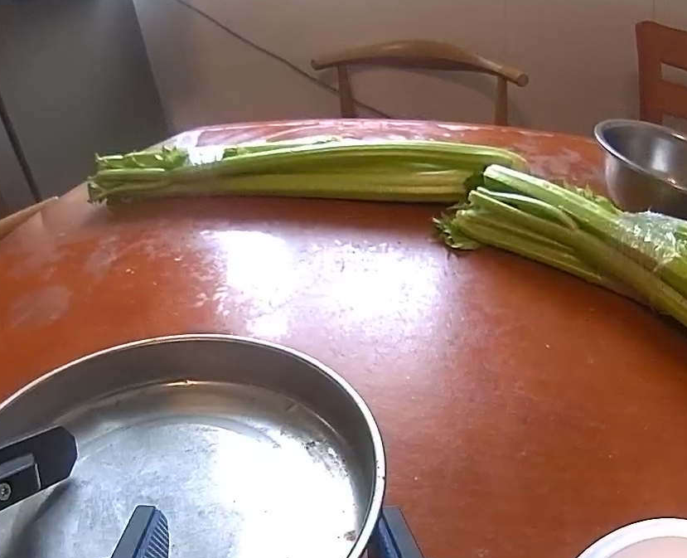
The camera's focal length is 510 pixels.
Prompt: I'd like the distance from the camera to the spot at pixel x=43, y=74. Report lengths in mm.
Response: 793

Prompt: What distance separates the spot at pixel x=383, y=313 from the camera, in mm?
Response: 329

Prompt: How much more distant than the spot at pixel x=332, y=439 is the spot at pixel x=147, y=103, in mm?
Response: 1051

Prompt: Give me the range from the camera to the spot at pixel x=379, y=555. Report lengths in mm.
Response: 100

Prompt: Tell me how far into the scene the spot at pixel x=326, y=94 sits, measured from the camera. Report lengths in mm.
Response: 1240

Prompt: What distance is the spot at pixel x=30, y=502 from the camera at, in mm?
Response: 126

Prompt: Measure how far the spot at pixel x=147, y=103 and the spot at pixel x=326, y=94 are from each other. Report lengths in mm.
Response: 447

